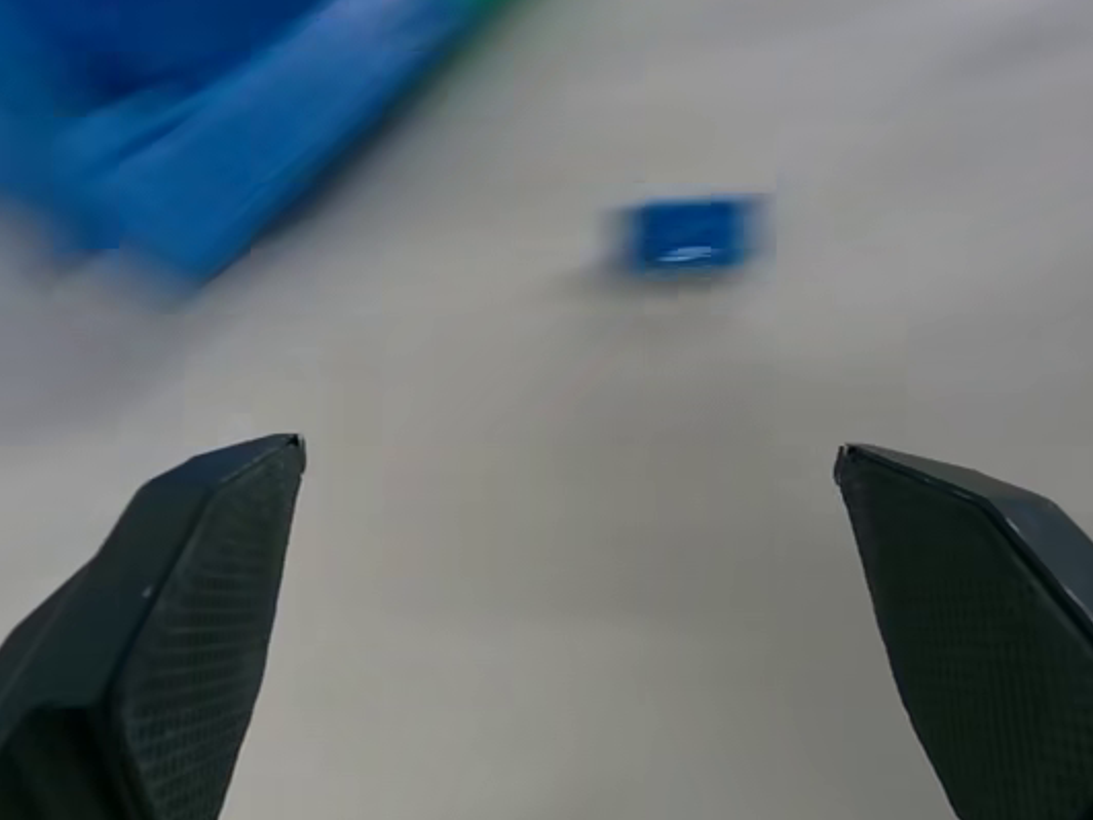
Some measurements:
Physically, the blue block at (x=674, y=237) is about 0.031 metres in length.
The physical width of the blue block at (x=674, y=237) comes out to 0.017 metres.
